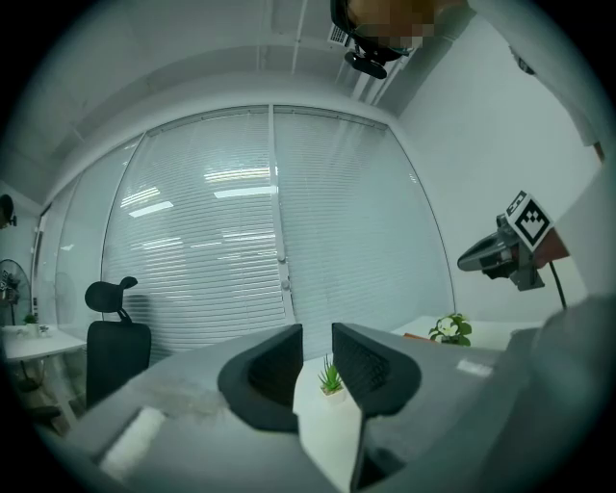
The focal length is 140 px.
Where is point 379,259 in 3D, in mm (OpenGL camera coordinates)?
(353, -62, -697)

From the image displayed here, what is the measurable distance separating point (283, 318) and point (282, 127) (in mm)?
1079

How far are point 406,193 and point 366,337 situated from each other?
1.104m

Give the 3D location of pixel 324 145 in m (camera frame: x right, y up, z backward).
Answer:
(0.091, 0.634, -0.797)

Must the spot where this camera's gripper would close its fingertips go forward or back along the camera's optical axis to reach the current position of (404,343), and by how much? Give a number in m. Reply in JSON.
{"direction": "back", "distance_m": 0.049}

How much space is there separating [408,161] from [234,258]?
1.439m

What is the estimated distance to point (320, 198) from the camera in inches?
27.53

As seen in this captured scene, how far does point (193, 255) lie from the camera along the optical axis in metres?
0.514

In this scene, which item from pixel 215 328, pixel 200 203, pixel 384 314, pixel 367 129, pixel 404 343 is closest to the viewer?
pixel 404 343

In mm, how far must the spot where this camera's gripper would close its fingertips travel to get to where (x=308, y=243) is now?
531

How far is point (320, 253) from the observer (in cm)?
63.6

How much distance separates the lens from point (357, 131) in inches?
36.10

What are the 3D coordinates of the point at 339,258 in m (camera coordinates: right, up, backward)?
(0.132, -0.051, -0.650)

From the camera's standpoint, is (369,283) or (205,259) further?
(369,283)

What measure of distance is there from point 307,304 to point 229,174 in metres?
0.716

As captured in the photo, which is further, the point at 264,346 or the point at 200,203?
the point at 200,203

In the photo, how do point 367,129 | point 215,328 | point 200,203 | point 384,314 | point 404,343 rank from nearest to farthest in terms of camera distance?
point 404,343 < point 215,328 < point 200,203 < point 384,314 < point 367,129

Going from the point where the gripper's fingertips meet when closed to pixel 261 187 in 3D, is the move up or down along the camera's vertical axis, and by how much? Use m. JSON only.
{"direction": "up", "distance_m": 0.339}

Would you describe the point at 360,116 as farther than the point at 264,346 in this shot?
Yes

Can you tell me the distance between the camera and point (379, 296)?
0.653 metres

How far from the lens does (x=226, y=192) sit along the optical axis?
1.974 feet

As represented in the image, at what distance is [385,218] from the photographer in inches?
30.14

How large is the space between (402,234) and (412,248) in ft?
0.354

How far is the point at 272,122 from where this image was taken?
0.750 metres

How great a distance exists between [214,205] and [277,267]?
1.334 feet

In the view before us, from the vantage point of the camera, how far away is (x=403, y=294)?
68.6cm

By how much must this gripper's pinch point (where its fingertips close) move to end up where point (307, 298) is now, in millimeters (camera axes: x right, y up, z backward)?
(-19, -161, -472)
